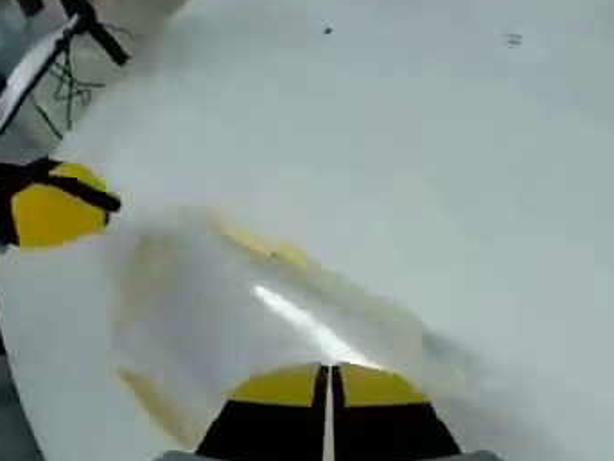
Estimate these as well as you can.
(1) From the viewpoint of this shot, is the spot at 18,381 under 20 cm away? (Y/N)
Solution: N
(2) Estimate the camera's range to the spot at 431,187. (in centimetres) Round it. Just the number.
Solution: 26
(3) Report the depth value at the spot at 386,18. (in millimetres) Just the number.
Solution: 378
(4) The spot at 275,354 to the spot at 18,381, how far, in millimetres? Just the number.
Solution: 395
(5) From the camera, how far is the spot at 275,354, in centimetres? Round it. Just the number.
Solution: 25
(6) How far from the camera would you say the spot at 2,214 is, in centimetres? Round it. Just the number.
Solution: 15
